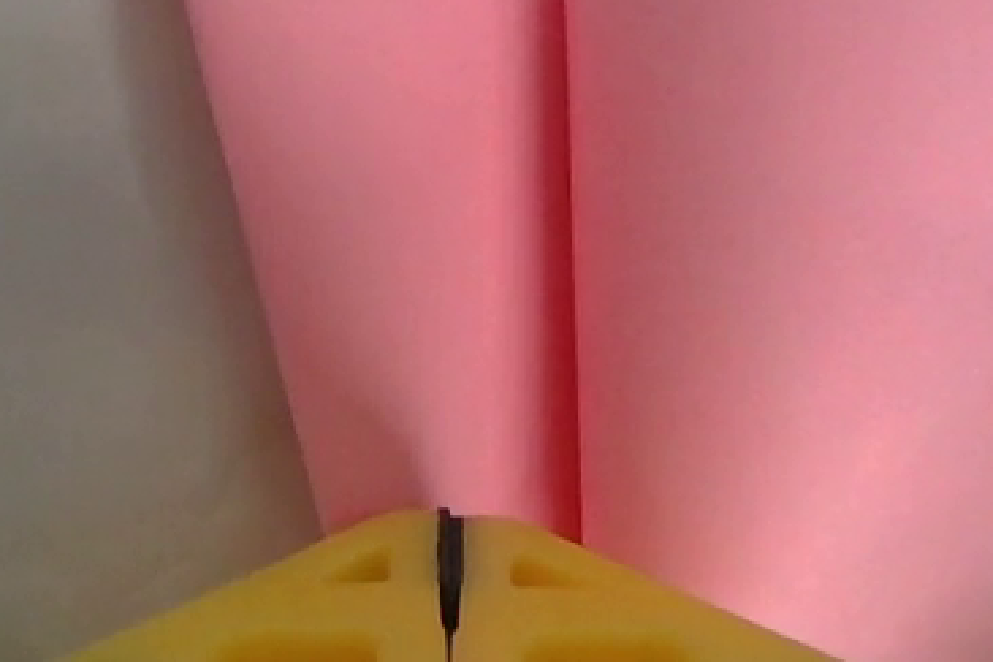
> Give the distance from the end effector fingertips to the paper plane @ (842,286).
4.2 cm
